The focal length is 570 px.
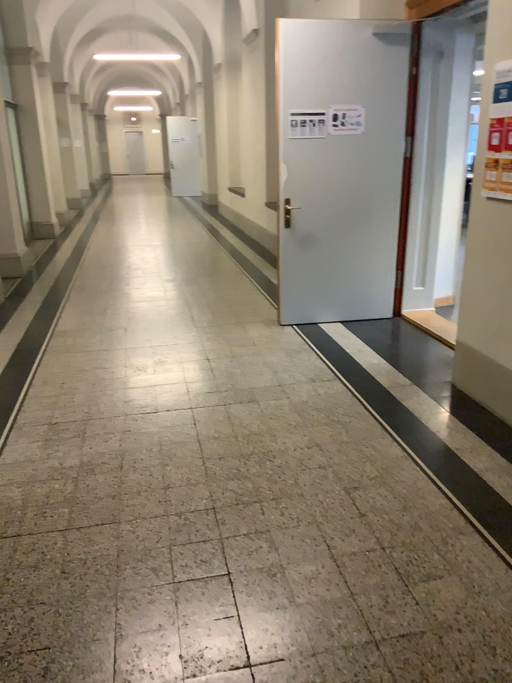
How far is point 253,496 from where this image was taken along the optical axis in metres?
2.52

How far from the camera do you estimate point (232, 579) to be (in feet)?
6.67

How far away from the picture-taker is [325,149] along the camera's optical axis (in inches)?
176

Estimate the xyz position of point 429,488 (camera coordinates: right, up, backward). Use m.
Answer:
(0.79, -0.70, -2.55)

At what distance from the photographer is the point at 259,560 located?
6.97ft

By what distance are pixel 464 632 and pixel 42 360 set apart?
334cm

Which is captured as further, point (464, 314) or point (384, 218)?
point (384, 218)

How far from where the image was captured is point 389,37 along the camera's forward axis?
4.29 m

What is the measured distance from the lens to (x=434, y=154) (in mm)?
4684

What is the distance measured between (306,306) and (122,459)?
8.13 feet

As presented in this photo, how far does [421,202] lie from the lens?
4816mm

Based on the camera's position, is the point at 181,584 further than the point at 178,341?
No

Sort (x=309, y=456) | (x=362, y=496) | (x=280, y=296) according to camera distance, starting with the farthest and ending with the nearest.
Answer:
1. (x=280, y=296)
2. (x=309, y=456)
3. (x=362, y=496)

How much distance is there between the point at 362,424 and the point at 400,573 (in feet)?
3.85

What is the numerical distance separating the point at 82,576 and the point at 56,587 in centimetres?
9

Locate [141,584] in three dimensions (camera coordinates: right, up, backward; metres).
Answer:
(-0.40, -0.89, -2.02)

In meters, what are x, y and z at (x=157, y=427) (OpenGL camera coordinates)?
(-0.55, -0.52, -3.16)

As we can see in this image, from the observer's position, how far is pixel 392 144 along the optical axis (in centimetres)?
455

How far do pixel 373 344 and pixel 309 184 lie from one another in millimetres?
1379

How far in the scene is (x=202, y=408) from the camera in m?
3.38

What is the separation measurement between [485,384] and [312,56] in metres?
2.72

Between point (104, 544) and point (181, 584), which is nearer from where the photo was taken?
point (181, 584)

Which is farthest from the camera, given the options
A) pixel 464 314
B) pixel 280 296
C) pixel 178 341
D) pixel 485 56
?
pixel 280 296
